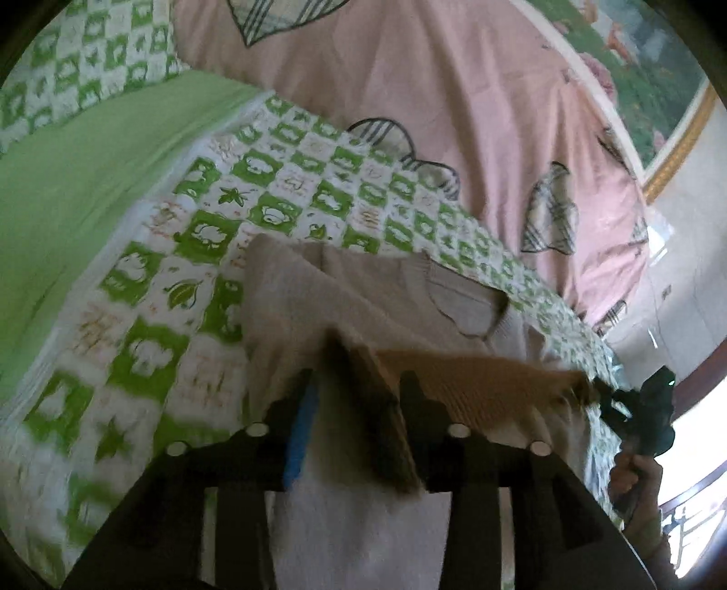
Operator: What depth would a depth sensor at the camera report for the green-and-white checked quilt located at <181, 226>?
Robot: Roughly 165 mm from the viewpoint.
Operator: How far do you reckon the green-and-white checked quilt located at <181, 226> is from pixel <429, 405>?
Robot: Close to 190 mm.
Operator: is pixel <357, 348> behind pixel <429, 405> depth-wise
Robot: yes
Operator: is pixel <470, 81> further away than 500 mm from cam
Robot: no
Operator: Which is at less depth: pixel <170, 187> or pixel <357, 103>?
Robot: That's pixel <170, 187>.
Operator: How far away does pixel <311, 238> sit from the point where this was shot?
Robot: About 227 mm from the camera.
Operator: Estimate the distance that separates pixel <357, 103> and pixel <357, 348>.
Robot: roughly 338 mm
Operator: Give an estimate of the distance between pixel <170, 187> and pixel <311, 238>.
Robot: About 127 mm, straight-line.
